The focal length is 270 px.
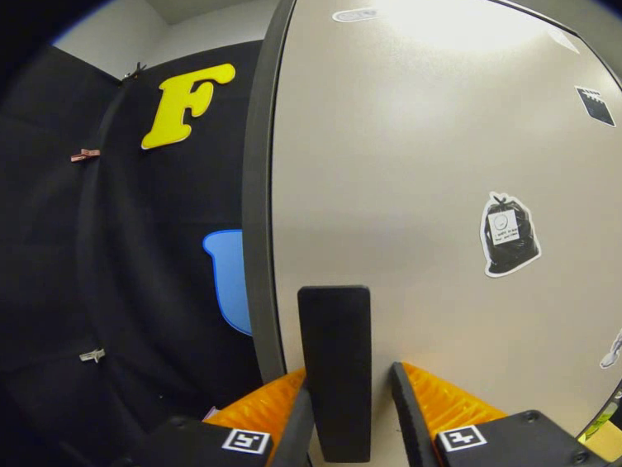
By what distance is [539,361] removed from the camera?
0.396 ft

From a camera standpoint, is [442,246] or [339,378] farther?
[442,246]

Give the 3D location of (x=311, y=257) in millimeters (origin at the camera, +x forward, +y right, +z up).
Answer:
(140, 0, -14)

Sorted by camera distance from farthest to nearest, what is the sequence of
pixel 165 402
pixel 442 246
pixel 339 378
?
1. pixel 165 402
2. pixel 442 246
3. pixel 339 378

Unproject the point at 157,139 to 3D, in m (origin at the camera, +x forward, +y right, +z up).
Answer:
(0.676, -0.476, 0.327)

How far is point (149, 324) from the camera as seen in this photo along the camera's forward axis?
2.231 feet

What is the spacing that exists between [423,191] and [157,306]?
2.616 feet

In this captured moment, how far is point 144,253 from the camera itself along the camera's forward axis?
68.6 centimetres

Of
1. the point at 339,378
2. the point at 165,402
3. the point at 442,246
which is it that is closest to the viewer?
the point at 339,378

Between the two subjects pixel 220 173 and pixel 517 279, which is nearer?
pixel 517 279

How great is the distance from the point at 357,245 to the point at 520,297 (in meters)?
0.109

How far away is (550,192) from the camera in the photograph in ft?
0.405

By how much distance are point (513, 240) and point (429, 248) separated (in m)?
0.054

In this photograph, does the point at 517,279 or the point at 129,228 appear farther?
the point at 129,228

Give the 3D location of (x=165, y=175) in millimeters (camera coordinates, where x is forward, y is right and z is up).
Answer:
(680, -421, 192)

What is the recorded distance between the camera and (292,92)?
143 mm

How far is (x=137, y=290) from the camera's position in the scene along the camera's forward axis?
0.682 m

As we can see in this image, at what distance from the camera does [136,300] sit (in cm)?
68.1

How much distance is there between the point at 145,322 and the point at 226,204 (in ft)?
1.603

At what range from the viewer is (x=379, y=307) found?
0.135m

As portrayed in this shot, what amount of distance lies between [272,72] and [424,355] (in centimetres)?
22.2

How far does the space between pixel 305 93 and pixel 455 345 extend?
194mm

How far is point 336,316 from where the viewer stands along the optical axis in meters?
0.111
